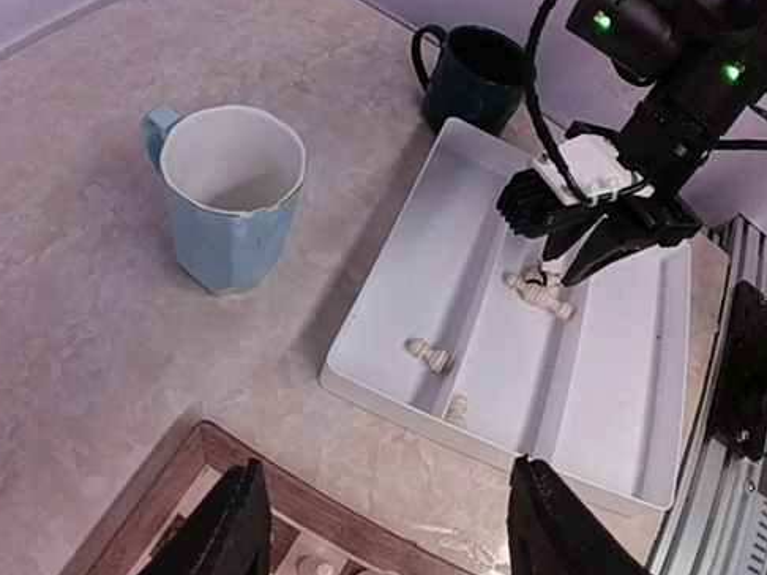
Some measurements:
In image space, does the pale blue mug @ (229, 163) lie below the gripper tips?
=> No.
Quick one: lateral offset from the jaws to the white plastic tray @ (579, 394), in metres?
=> Approximately 0.153 metres to the right.
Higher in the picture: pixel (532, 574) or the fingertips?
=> The fingertips are higher in the picture.
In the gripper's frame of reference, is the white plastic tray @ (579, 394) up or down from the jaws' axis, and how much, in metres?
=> Move 0.211 metres down.
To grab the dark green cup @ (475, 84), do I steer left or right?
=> right
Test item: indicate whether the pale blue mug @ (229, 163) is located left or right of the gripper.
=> Pretty sure it's left.
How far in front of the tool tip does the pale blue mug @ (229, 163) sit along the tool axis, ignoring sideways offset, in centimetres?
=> 26.3 centimetres or so.
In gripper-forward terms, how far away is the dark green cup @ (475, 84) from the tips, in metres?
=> 0.401 metres or so.
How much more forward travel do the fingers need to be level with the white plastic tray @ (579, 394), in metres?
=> The white plastic tray @ (579, 394): 0.230 metres.
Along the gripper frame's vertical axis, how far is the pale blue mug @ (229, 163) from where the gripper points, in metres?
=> Move 0.037 metres down.
